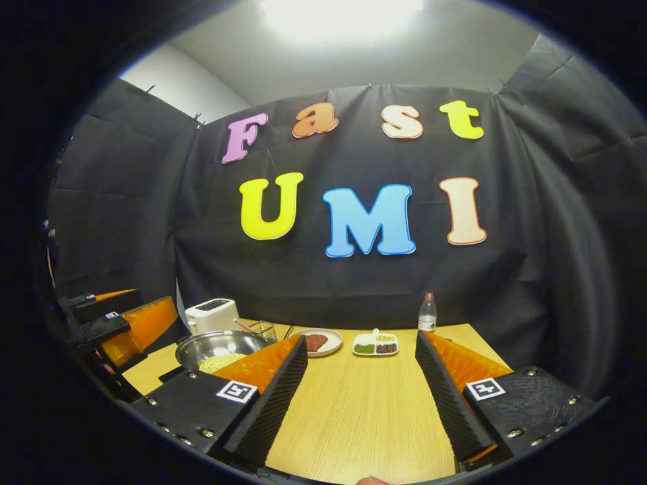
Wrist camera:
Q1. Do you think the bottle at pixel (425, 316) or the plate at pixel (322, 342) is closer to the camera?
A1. bottle

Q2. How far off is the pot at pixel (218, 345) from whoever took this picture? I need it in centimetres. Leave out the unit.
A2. 55.3

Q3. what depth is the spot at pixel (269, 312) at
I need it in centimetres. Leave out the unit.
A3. 94.8

